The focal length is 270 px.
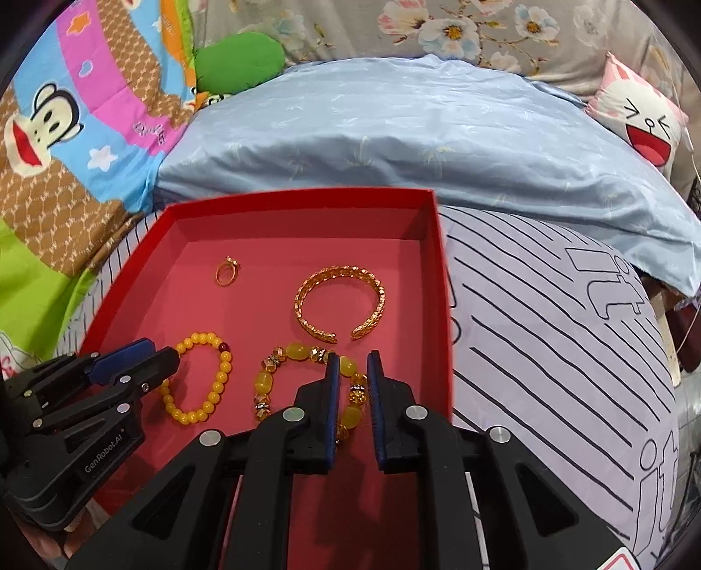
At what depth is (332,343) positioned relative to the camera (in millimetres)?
163

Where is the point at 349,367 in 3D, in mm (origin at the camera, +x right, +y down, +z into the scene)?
(-2, 40, 149)

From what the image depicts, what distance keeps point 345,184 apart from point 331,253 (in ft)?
0.508

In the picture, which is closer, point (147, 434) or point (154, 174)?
point (147, 434)

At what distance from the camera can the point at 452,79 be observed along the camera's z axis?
0.526 meters

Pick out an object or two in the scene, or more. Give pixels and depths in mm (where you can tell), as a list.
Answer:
- striped sheet [569, 351]: 137 mm
- amber bracelet [298, 351]

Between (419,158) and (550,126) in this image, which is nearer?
(419,158)

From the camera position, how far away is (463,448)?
6.5 cm

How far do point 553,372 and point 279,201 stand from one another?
0.228m

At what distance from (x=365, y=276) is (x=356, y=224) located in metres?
0.045

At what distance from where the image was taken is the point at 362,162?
0.966ft

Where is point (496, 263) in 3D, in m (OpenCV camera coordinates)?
(0.111, -0.024, 0.188)

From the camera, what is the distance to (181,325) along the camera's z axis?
0.183 metres

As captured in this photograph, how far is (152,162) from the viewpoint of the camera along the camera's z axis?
0.338m

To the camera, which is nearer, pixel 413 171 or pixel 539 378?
pixel 539 378

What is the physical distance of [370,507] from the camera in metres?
0.105

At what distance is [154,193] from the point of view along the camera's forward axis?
0.355 m

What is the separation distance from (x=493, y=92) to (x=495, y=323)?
2.097 ft
